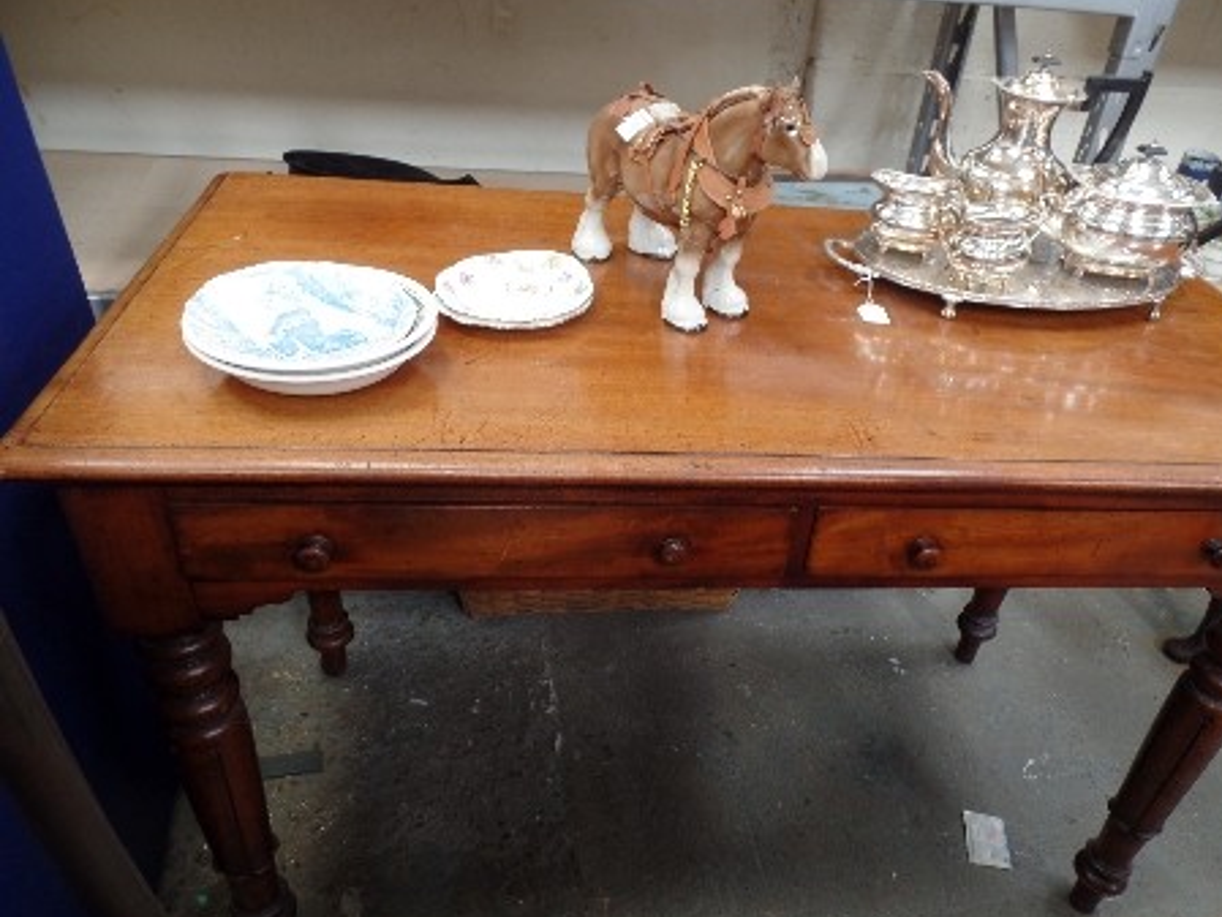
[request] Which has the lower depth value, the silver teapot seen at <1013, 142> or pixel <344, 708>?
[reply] The silver teapot seen at <1013, 142>
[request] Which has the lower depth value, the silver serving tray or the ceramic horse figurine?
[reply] The ceramic horse figurine
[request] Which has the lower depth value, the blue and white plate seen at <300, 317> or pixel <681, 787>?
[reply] The blue and white plate seen at <300, 317>
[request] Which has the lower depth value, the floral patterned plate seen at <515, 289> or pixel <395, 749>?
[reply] The floral patterned plate seen at <515, 289>
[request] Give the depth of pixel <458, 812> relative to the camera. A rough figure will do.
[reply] About 1.6 m
